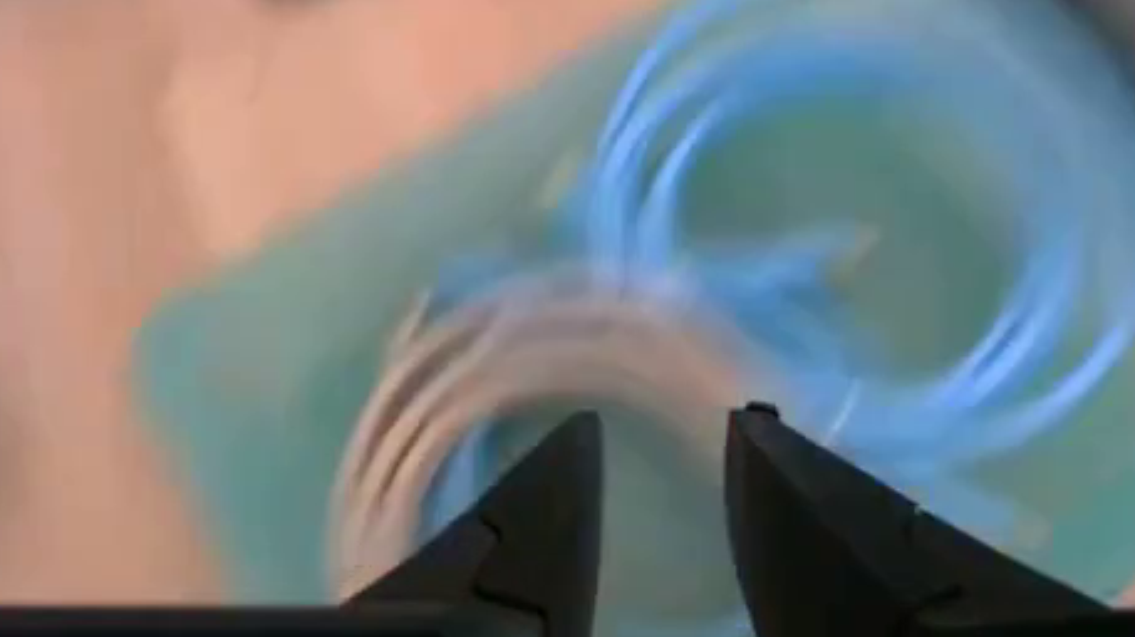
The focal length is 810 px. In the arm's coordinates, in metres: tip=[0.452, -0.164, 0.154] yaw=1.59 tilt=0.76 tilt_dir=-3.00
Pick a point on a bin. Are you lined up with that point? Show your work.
Bin: at (234, 375)
Spot straight below the gripper: (672, 550)
Error right in the picture ≈ -0.147 m
Error up in the picture ≈ 0.058 m
Picture right, in the arm's axes = (cos(yaw), sin(yaw)) = (cos(1.59), sin(1.59)) = (-0.019, 1.000)
Picture up, in the arm's axes = (-sin(yaw), cos(yaw)) = (-1.000, -0.019)
Move = error right * picture right + error up * picture up = -0.147 * (-0.019, 1.000) + 0.058 * (-1.000, -0.019) = (-0.055, -0.148) m
New position = tip + move = (0.452, -0.164) + (-0.055, -0.148) = (0.397, -0.312) m
Distance to move = sqrt((-0.055)^2 + (-0.148)^2) = 0.158 m
Lined up (within 0.02 m)? 0.158 >= 0.02, so no
